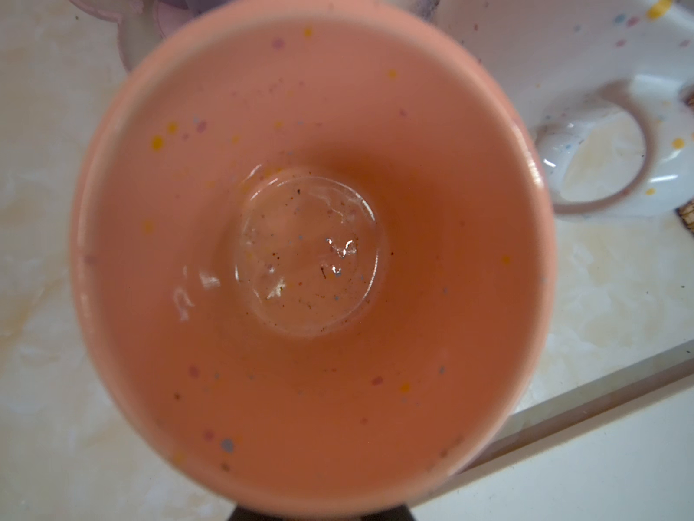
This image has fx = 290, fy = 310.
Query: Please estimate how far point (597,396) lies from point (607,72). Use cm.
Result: approximately 17.6 cm
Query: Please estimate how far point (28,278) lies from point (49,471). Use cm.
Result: approximately 9.3 cm
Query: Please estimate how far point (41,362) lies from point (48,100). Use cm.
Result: approximately 12.7 cm
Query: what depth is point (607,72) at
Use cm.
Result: approximately 8.9 cm
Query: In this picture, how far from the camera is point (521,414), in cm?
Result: approximately 18.1 cm
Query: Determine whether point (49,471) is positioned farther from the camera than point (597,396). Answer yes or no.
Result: no
